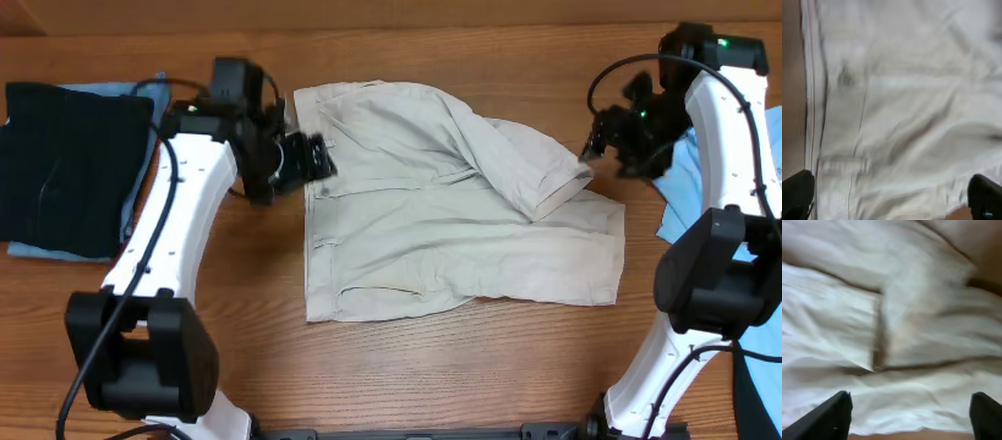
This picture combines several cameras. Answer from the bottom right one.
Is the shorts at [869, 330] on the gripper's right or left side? left
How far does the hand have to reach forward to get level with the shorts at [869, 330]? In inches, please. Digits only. 6.0
